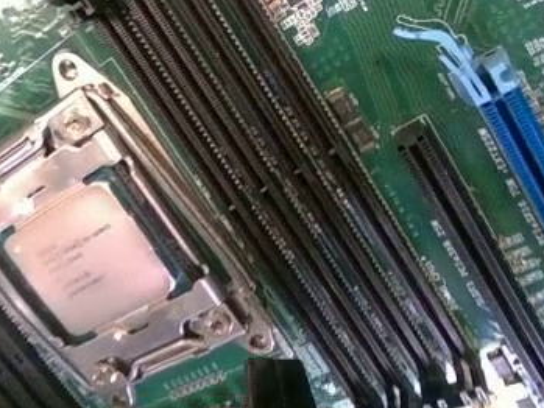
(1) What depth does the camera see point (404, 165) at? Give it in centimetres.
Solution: Its depth is about 15.6 cm.
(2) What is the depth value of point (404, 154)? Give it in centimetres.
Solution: Roughly 14.5 cm from the viewpoint.
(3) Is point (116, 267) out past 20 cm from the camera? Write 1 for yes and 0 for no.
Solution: 0
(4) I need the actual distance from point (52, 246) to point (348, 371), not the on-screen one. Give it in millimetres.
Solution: Around 92 mm.
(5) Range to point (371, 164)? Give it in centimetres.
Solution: It's about 15.6 cm away.
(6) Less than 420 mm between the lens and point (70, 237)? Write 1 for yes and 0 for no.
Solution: 1
